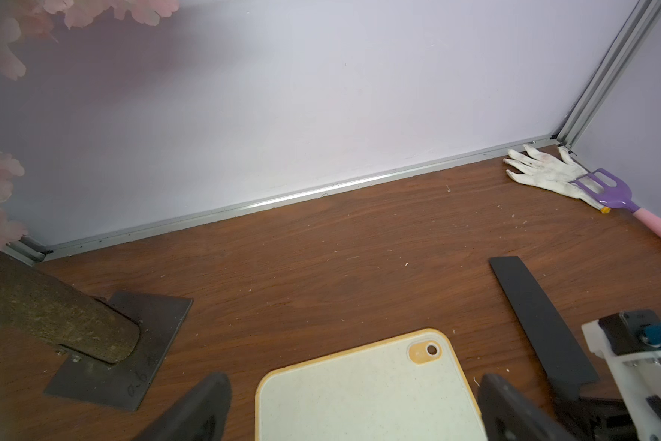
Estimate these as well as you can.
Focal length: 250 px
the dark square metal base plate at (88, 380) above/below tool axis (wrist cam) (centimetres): 22.7 down
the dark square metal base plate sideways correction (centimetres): 34.7 to the left
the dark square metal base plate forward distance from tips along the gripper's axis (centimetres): 14.8
